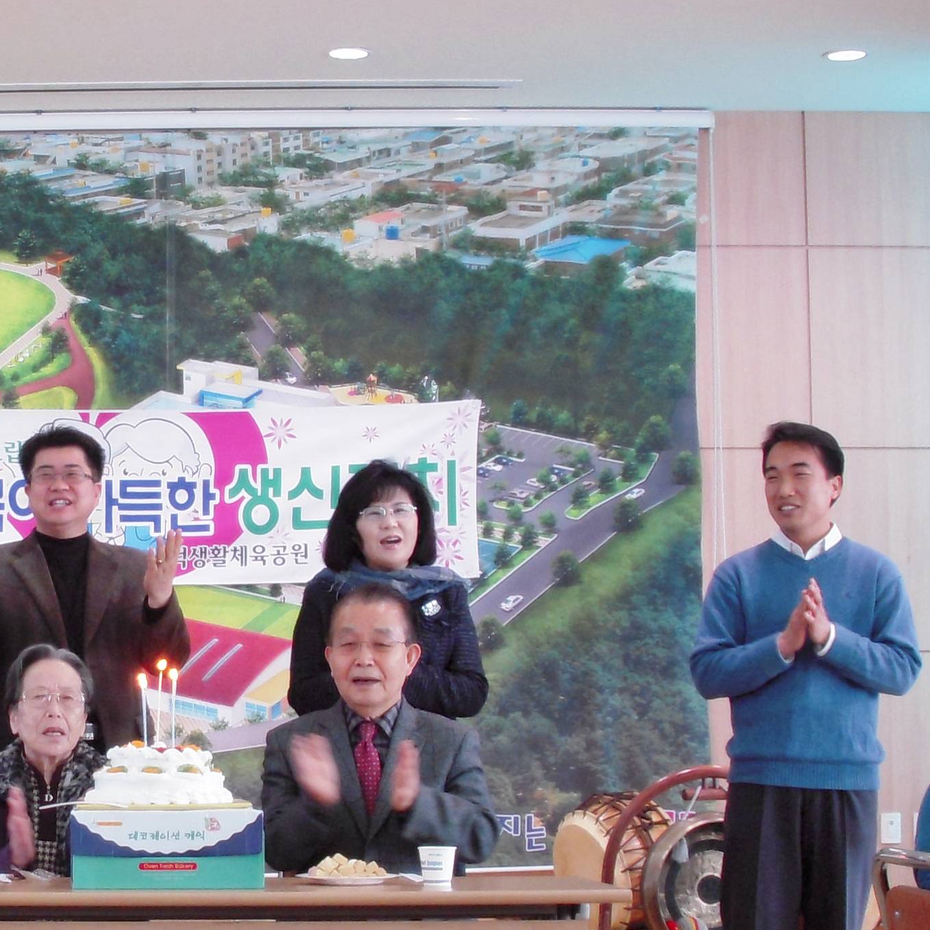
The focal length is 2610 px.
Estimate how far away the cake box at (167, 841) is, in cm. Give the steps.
Endpoints: (69, 848), (264, 846)
Real span ≈ 36.3 cm
Apparent span = √((264 − 69)² + (848 − 846)²) = 195 px
Distance = focal length × real span / apparent span = 2610 × 36.3 / 195 = 485.9 cm
